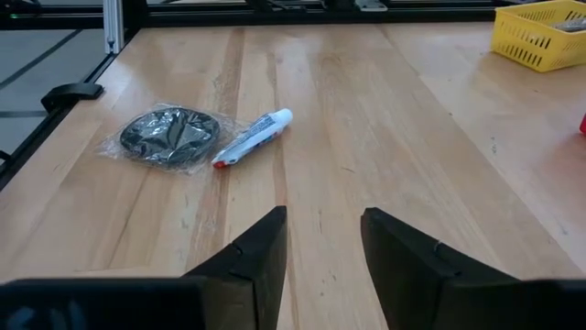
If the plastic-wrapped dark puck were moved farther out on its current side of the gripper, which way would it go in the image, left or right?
left
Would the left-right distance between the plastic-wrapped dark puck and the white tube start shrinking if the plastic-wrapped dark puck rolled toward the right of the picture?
yes
